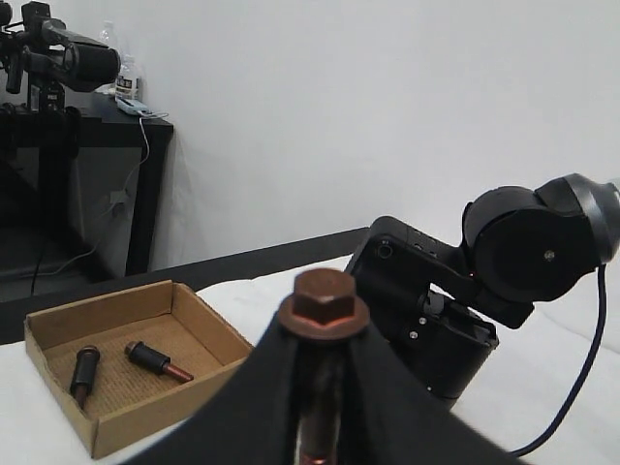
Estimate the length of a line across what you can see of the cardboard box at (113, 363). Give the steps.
True span: about 16.6 cm
Edge pixels: (51, 393), (217, 314)
Apparent span = sqrt((217 - 51)^2 + (393 - 314)^2) = 184 px
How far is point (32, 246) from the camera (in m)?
1.864
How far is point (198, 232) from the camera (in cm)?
130.3
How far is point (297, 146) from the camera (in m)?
0.988
